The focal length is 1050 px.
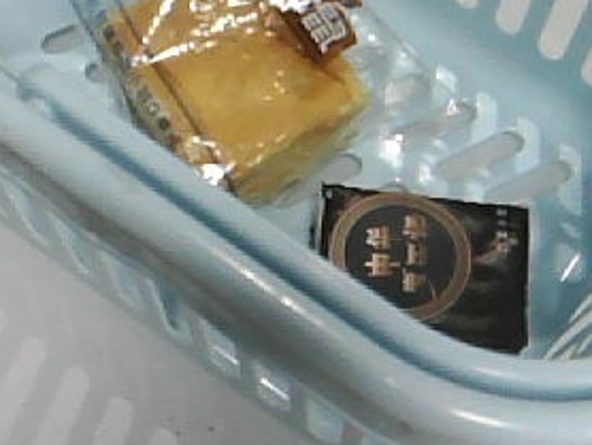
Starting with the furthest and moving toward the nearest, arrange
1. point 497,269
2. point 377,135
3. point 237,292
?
point 377,135 → point 497,269 → point 237,292

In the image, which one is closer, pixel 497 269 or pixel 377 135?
pixel 497 269

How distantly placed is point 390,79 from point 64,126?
24.3 cm

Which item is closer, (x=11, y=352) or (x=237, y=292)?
(x=237, y=292)

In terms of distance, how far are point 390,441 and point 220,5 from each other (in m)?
0.219

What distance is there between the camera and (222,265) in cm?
17.7

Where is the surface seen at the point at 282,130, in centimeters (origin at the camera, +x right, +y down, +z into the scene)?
(-0.5, -3.1, 35.7)

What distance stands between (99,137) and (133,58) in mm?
174

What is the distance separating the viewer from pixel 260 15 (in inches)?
14.42

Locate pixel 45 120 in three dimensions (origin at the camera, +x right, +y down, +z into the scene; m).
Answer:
(-0.045, -0.018, 0.192)

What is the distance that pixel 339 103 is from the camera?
36.6 centimetres

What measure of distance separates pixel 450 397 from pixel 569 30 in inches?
9.54

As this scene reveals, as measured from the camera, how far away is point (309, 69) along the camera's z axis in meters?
0.366

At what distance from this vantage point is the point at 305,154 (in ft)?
1.219

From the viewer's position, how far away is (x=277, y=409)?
0.349m

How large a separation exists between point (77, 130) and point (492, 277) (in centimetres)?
19.5

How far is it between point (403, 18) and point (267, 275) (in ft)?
0.885

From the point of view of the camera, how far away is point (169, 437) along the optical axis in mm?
356

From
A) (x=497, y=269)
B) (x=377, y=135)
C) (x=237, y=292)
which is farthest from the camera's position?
(x=377, y=135)

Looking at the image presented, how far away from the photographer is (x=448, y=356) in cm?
17.1

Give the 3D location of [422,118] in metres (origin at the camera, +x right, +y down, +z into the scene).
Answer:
(0.050, -0.040, 0.413)

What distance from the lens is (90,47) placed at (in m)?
0.420

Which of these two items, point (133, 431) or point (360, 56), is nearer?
point (133, 431)
